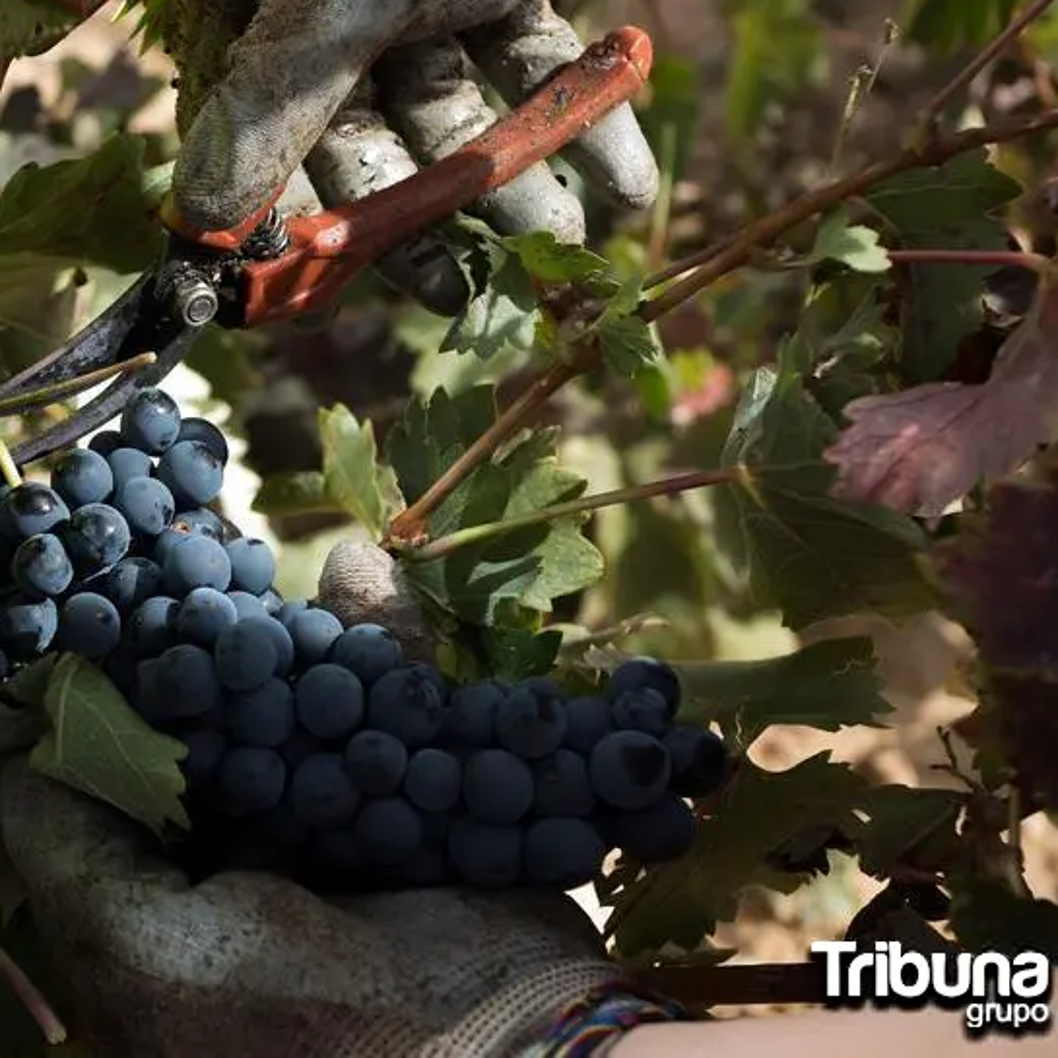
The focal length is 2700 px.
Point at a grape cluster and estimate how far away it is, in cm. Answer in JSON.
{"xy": [311, 686], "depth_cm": 60.4}
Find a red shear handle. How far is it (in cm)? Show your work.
Pixel: (445, 183)
Endpoints: (247, 307), (647, 51)
Apparent size = √((647 − 247)² + (307 − 51)²) = 475 px
Physical size ≈ 11.5 cm
Distance = focal length × physical size ÷ apparent size = 2700 × 11.5 ÷ 475 = 65.4 cm
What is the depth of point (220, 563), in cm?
61.7
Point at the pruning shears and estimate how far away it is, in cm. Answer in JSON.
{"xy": [317, 243], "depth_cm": 64.8}
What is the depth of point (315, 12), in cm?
61.2
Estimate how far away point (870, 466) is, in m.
0.571
